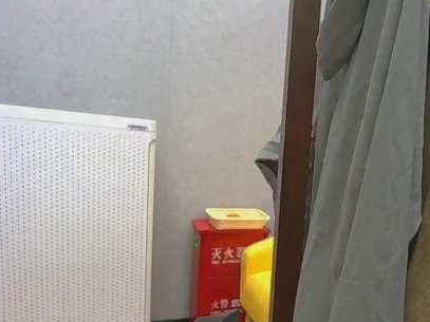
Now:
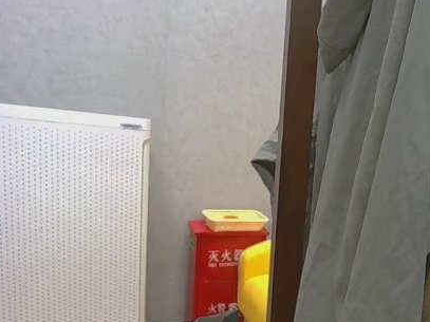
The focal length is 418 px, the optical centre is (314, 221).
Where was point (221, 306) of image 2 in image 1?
[224, 302]
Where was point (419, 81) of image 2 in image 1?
[403, 91]
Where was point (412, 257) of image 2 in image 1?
[397, 241]
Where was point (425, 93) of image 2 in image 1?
[407, 101]
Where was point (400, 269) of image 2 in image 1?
[387, 252]
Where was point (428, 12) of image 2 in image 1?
[410, 31]
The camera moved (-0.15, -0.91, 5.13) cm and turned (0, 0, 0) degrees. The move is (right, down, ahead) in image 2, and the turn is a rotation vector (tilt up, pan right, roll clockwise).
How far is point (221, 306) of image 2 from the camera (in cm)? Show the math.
Same point in image 1: (224, 302)
Lens distortion: small
Corrected for the turn = (224, 302) rotated by (0, 0, 0) degrees = (224, 302)
Parallax in y = 302 - 306 = -4 px, too small to triangulate
Estimated depth ≈ 175.5 cm
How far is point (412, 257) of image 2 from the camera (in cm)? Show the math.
Same point in image 1: (397, 241)
Lens distortion: small
Corrected for the turn = (397, 241) rotated by (0, 0, 0) degrees = (397, 241)
Parallax in y = 241 - 257 = -16 px
Pixels from centre = 241 - 221 = 20 px
Depth = (focal length * move down - pixels from centre * move ahead) / parallax = (418 * (-0.91) - 20 * 5.13) / (-16) = (-380.38 - 102.6) / (-16) = -482.98 / (-16) = 30.2 cm
